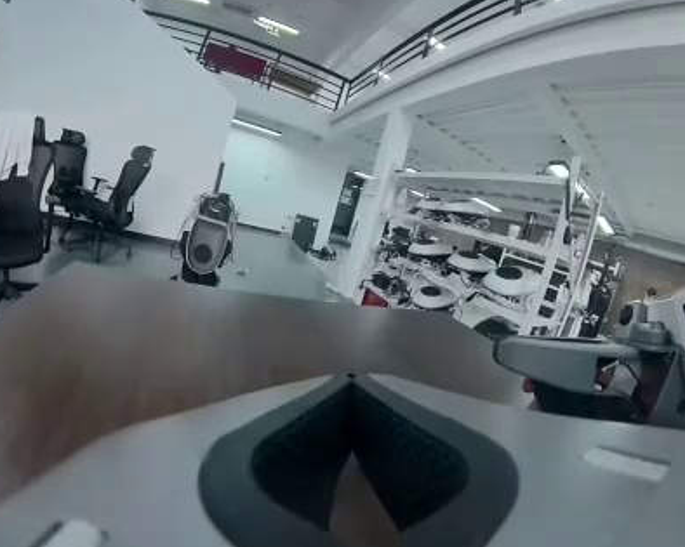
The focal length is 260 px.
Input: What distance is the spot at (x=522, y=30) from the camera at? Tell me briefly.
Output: 1.13 m.
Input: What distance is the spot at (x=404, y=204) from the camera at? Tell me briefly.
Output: 2.77 m.
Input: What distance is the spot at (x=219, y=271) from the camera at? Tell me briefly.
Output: 2.76 m.
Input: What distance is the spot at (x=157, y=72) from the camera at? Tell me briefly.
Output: 2.18 m.
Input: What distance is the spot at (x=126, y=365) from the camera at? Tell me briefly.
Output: 0.29 m.
